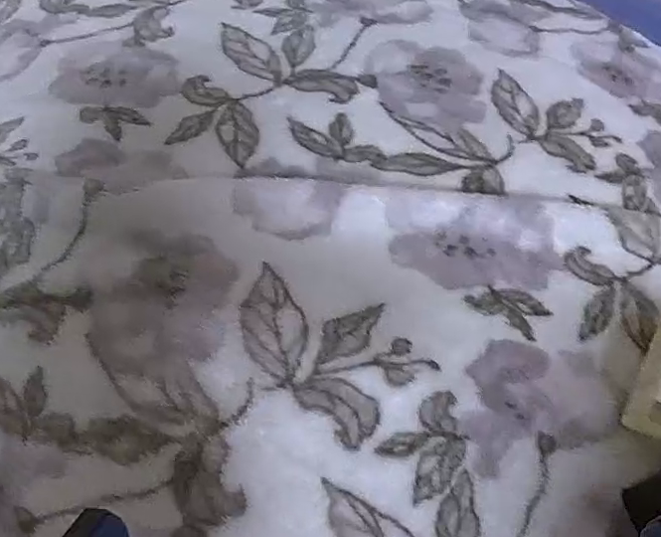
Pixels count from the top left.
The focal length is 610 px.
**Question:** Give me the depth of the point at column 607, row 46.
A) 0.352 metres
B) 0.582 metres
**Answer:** A

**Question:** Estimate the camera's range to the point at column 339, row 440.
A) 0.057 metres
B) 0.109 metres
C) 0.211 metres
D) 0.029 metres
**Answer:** C

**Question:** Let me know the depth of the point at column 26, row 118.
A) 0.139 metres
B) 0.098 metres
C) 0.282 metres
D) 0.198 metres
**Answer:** C

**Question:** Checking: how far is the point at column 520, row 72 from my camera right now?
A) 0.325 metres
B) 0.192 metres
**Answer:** A

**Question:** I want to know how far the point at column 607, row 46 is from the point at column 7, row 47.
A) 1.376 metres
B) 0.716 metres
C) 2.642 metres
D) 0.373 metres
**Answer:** D

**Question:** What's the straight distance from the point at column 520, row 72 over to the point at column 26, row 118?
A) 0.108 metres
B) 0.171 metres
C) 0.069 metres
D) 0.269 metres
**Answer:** D

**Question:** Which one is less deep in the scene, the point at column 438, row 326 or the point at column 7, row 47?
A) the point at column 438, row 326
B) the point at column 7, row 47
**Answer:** A

